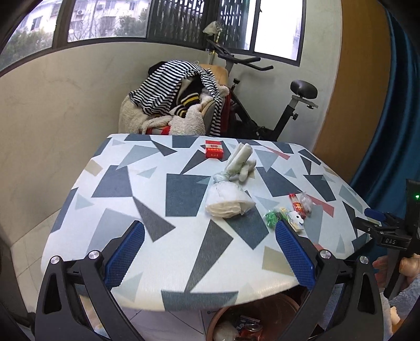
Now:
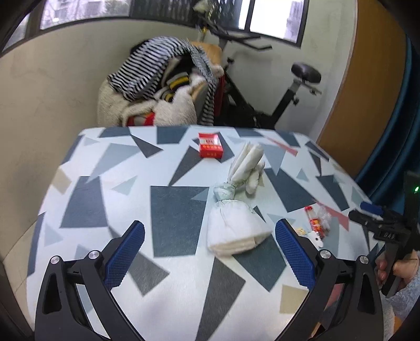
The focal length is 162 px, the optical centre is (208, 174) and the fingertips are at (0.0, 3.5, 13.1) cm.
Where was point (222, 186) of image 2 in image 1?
[219, 173]
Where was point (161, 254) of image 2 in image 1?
[171, 215]
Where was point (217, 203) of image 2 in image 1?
[215, 184]
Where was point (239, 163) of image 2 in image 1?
[232, 157]
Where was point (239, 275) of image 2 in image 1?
[229, 233]
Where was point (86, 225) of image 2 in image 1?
[114, 196]
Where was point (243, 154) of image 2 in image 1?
[236, 151]
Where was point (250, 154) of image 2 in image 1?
[241, 151]
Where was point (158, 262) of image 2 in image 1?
[168, 219]
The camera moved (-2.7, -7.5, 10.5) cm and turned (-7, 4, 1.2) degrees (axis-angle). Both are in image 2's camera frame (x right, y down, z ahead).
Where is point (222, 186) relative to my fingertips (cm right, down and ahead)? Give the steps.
Match in image 1: (219, 173)
Lens distortion: small
Without the rotation = (219, 173) rotated by (7, -4, -1.2) degrees = (207, 153)
Shift in y = 153 - 186 = -33 px
Pixels from centre = 153 - 174 = -21 px
Depth = (focal length × move down - pixels from centre × move ahead) / shift = (162 × (-7.5) - (-21) × 10.5) / (-33) = (-1215 - (-220.5)) / (-33) = -994.5 / (-33) = 30.1 cm
Right of the camera = (x - centre x) × depth / focal length = (222 - 208) × 30.1 / 162 = 2.6 cm
Down from the camera = (y - centre y) × depth / focal length = (186 - 174) × 30.1 / 162 = 2.2 cm
From the fingertips = (right, down, depth) - fingertips = (2.6, 2.2, 30.1) - (0.0, 3.5, 13.1) = (2.6, -1.3, 17.0) cm
Between the fingers? no
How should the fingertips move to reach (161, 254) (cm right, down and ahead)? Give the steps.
Match in image 1: (171, 215)
Lens distortion: too large to triangulate
Depth ≈ 21.4 cm
Right of the camera ≈ -7.1 cm
Down from the camera ≈ 12.0 cm
From the fingertips = (right, down, depth) - fingertips = (-7.1, 12.0, 21.4) - (0.0, 3.5, 13.1) = (-7.1, 8.5, 8.3) cm
Between the fingers? no
